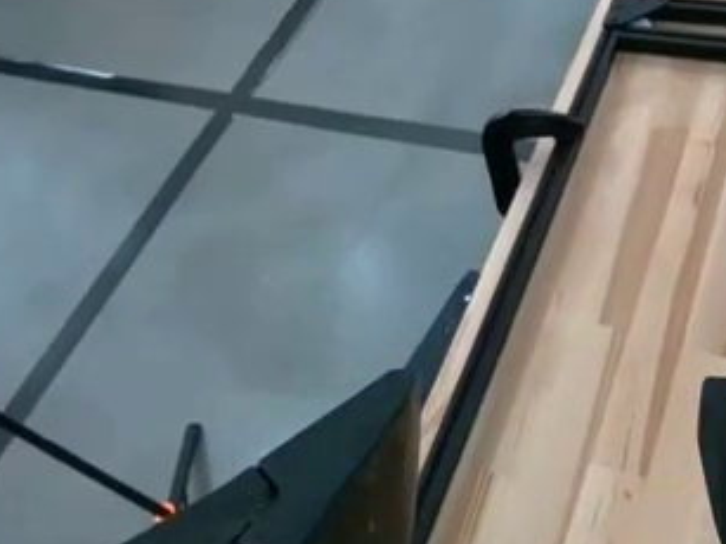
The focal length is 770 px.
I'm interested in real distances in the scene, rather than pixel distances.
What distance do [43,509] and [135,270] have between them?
0.600 meters

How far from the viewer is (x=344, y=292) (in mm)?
1803

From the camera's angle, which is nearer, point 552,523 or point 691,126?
point 552,523

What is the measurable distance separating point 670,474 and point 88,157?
2137 millimetres

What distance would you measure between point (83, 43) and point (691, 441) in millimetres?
2617

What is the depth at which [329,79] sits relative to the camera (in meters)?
2.271

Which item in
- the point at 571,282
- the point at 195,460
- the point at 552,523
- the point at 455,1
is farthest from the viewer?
the point at 455,1

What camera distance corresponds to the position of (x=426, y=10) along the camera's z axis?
233.7 cm

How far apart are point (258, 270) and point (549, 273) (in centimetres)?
132.5

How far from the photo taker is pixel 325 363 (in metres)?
1.706

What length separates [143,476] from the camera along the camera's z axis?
1.684 metres

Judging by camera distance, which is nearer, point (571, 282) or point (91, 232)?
point (571, 282)

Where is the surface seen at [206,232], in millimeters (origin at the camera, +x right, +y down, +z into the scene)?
(-382, -98, 2044)

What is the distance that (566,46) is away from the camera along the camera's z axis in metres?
2.072

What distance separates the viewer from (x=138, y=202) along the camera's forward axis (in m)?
2.184

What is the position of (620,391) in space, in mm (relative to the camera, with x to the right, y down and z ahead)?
(201, 94, 574)

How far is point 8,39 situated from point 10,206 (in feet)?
2.794

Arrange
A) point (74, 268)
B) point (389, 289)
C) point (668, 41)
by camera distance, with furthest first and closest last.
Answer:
point (74, 268)
point (389, 289)
point (668, 41)

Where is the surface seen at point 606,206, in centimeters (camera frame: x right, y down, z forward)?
(22.3, -6.0, 67.6)

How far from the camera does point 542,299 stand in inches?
25.36

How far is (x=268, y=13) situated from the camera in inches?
100.45

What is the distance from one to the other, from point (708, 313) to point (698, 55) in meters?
0.310
